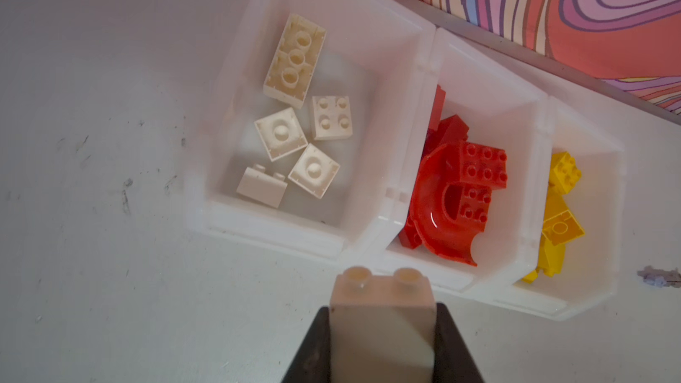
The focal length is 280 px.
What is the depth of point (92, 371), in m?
0.182
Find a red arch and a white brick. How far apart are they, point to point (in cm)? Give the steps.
Red arch: at (437, 224), depth ≈ 24.2 cm
White brick: at (382, 337), depth ≈ 8.0 cm
Difference in the image plane ≈ 5.3 cm
Depth difference = 24.2 - 8.0 = 16.2 cm
Distance = sqrt(difference in the image plane^2 + depth difference^2) = sqrt(5.3^2 + 16.2^2) = 17.0 cm
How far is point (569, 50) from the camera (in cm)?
38.5
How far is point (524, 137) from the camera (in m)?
0.247
